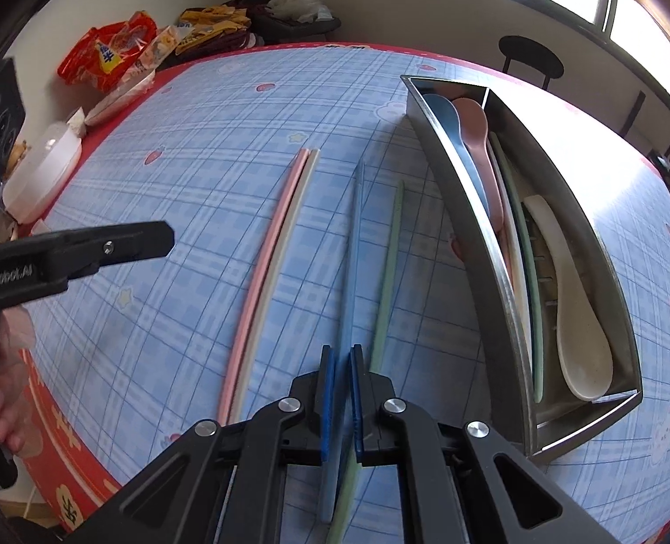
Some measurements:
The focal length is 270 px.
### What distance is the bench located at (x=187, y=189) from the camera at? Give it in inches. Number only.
7.8

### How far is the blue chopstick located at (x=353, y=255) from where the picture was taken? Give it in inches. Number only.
6.1

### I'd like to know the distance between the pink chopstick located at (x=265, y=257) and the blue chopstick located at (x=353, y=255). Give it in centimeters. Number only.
5.1

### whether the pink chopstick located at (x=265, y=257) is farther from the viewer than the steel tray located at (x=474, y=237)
yes

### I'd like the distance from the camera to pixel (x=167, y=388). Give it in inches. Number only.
5.0

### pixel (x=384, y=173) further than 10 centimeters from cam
yes

